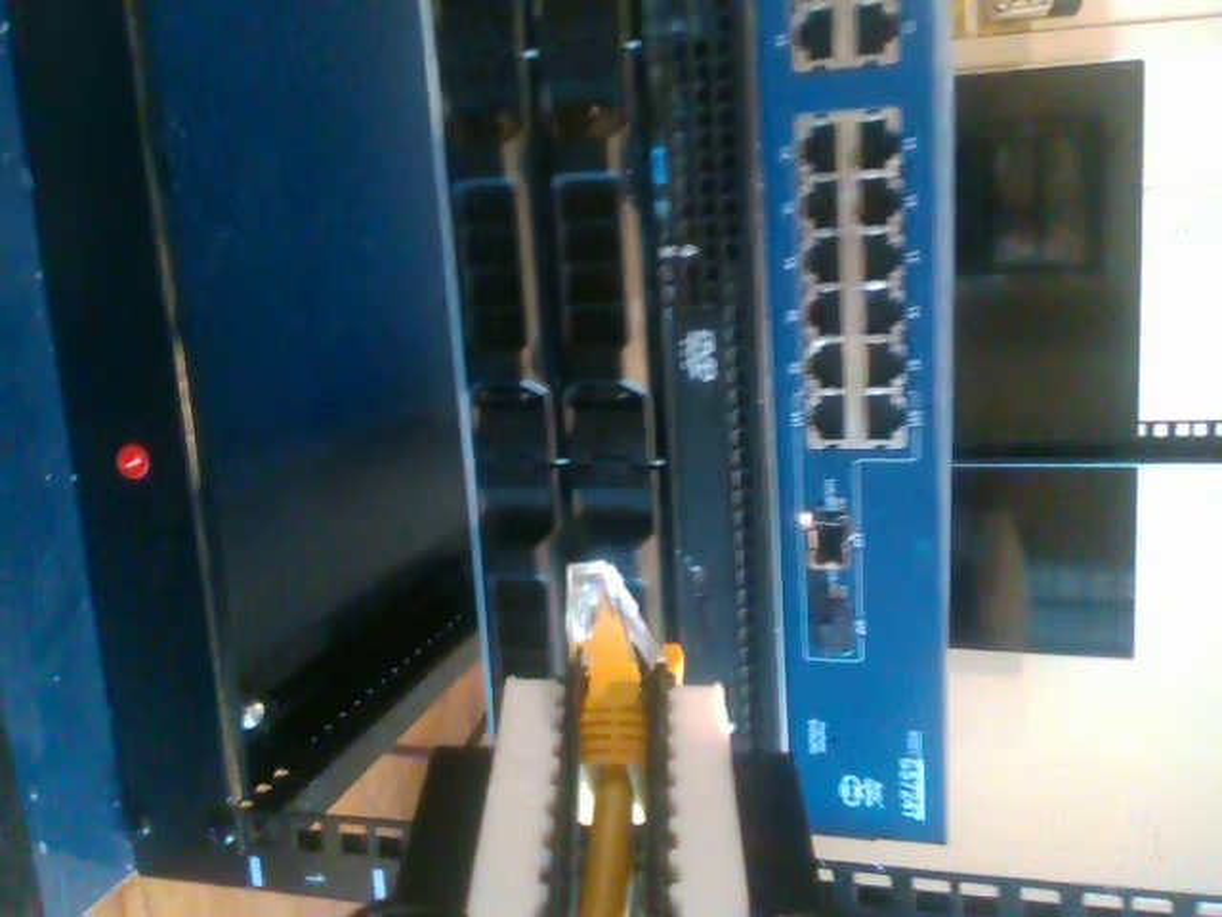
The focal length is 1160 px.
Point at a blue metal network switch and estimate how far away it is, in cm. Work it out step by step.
Location: (854, 75)
Endpoints: (776, 421), (949, 421)
Size in pixels = 949 - 776 = 173 px
Physical size ≈ 4.5 cm
Distance = focal length · physical size / size in pixels = 1160 · 4.5 / 173 = 30.2 cm
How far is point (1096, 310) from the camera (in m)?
2.62
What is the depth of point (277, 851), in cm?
38.5
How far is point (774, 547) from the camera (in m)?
0.32
